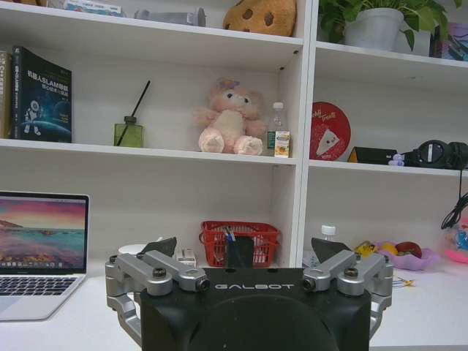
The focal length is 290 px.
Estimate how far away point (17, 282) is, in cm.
64.5
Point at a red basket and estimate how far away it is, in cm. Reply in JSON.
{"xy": [264, 234], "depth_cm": 87.1}
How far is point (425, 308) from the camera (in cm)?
67.1
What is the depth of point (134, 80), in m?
0.982
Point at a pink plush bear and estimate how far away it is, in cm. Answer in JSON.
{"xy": [235, 128], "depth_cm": 90.6}
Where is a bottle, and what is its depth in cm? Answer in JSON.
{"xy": [276, 124], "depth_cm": 89.6}
